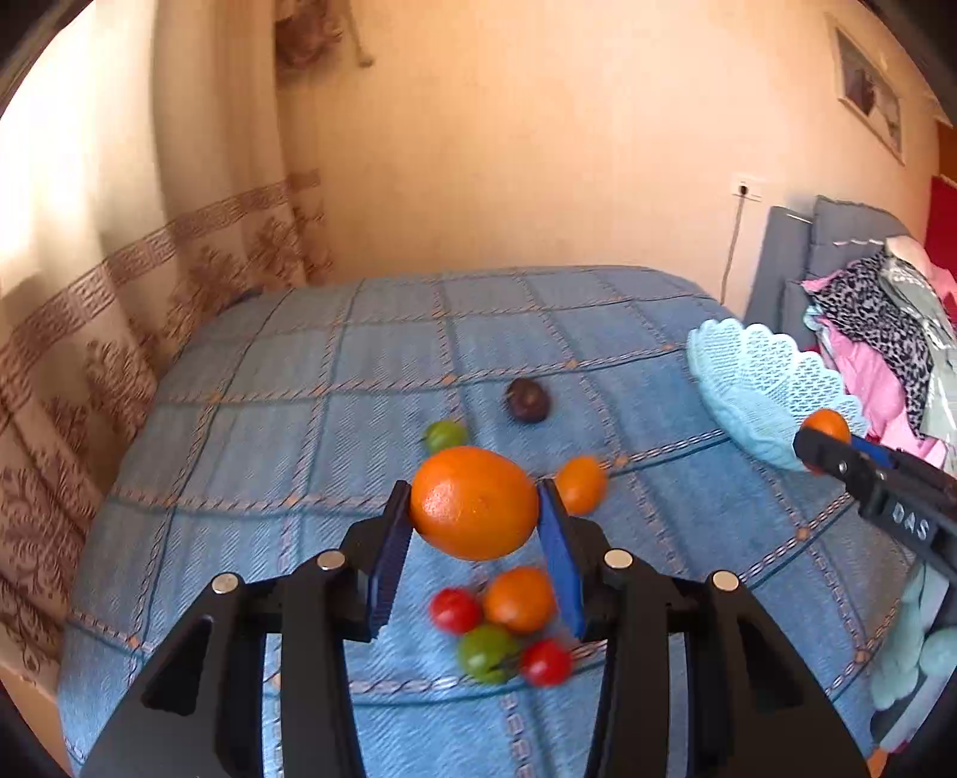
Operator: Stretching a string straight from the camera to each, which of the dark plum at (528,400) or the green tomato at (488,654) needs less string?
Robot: the green tomato
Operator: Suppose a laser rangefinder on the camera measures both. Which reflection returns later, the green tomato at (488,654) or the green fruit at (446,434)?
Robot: the green fruit
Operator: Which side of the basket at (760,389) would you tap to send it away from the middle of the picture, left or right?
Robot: left
